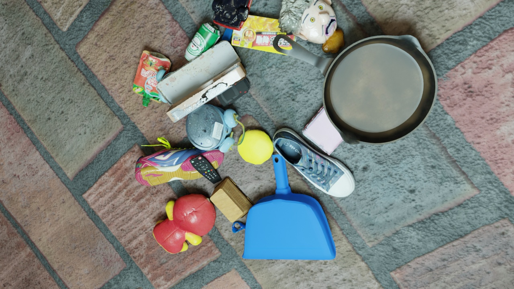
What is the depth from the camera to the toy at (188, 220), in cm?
103.7
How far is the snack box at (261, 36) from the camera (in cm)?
86.7
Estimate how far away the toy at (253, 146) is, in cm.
93.9
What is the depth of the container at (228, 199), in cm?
98.9
